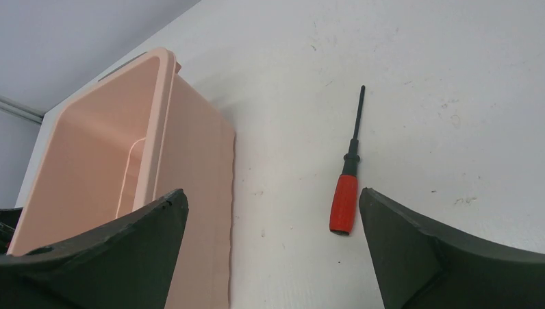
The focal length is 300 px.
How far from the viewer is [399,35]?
1.100 ft

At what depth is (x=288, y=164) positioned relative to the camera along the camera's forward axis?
34.1cm

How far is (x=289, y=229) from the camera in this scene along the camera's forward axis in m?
0.308

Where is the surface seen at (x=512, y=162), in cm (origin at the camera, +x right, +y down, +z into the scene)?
(19.3, 0.6, 23.2)

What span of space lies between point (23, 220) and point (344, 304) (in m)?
0.353

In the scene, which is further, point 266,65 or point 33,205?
point 266,65

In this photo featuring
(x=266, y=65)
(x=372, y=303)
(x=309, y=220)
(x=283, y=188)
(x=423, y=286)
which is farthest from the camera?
(x=266, y=65)

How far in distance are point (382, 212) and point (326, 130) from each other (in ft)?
0.725

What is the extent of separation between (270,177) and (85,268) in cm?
27.9

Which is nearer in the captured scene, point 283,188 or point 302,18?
point 283,188

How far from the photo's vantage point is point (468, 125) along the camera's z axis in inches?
10.20

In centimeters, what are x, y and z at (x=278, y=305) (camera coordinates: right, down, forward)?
(0.6, 14.6, 28.2)

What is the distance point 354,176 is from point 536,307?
23.8cm

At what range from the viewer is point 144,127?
0.435 meters

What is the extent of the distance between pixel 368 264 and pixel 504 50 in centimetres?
23.2

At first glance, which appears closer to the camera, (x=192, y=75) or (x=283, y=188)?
(x=283, y=188)

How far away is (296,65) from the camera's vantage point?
400 mm

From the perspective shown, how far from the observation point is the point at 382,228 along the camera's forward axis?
119 millimetres

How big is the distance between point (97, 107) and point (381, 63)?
14.22 inches

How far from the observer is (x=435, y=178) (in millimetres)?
256

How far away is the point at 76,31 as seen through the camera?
0.699 metres

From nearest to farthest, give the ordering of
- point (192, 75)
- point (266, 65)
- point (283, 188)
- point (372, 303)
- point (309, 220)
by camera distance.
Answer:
point (372, 303) → point (309, 220) → point (283, 188) → point (266, 65) → point (192, 75)

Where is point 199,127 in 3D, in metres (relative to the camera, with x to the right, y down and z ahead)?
(-0.079, -0.030, 0.324)
